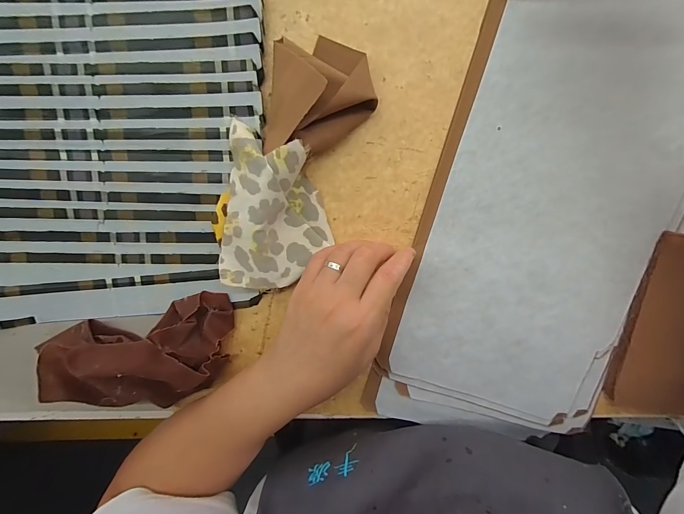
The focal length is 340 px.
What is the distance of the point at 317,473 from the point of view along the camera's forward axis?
244 millimetres

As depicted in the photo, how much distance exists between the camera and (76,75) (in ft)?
0.854

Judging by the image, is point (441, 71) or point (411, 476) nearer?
point (411, 476)

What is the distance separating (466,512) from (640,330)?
0.213m

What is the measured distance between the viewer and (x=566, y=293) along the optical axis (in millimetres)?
278

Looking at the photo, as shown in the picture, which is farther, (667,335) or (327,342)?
(667,335)

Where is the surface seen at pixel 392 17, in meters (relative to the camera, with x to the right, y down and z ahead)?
(0.037, -0.177, 0.248)

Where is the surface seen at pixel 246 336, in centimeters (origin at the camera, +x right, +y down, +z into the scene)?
(-8.5, 7.1, 30.0)

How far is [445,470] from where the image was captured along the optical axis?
221 mm

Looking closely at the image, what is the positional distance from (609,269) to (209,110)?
345mm

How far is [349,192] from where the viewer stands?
0.275 meters

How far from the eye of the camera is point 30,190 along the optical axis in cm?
27.6

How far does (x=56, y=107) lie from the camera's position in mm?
266

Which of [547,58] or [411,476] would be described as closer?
[411,476]

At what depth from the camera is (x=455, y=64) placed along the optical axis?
253mm

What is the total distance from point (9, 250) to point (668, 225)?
1.781 feet

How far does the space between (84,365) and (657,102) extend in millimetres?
476

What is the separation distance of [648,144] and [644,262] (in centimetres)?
9.2

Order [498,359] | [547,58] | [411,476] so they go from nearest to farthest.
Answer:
[411,476]
[547,58]
[498,359]

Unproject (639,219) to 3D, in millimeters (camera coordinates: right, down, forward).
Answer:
(234, -30, 264)

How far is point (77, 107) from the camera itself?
267mm

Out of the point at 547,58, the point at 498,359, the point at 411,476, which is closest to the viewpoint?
the point at 411,476

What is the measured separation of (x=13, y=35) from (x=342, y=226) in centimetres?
29.1
